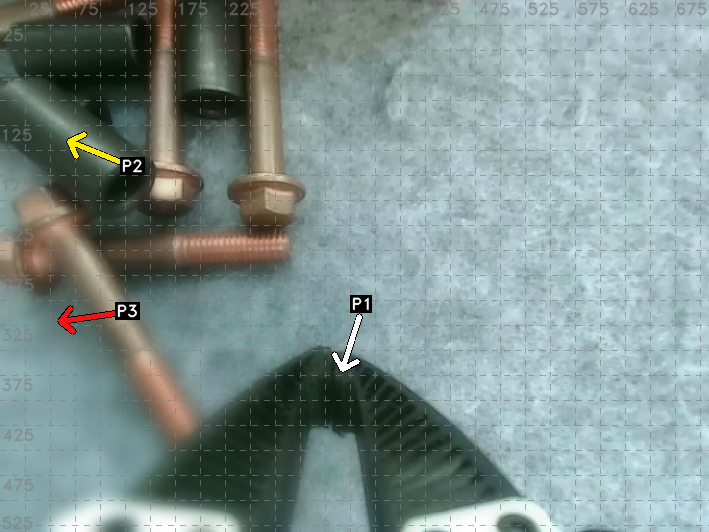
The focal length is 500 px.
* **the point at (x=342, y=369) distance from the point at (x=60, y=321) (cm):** 8.3
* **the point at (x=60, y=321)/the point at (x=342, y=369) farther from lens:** point at (x=60, y=321)
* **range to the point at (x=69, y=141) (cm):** 11.4
